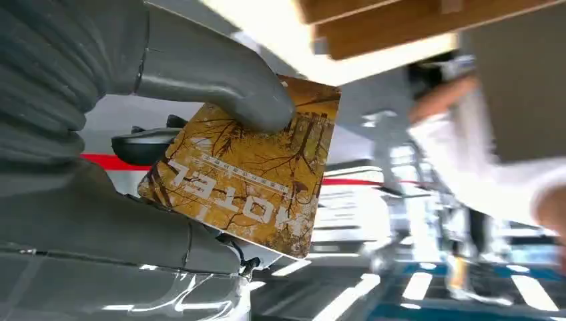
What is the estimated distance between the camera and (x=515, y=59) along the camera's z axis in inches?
11.99

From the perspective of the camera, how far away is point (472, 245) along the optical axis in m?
1.441

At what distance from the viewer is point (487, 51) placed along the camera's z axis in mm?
325

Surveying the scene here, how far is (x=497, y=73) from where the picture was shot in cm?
30.8

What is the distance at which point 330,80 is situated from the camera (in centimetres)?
61.6

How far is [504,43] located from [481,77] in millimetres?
49

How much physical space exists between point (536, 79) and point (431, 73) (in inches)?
23.82

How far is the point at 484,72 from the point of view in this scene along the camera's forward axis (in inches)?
12.47

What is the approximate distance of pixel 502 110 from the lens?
290mm

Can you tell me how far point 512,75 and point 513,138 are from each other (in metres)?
0.076

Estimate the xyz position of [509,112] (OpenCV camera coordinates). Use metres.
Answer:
(0.226, -0.051, 0.286)

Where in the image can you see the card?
(247, 176)

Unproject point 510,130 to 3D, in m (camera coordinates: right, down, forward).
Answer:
(0.221, -0.031, 0.278)

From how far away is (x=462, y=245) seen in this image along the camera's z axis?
58.46 inches
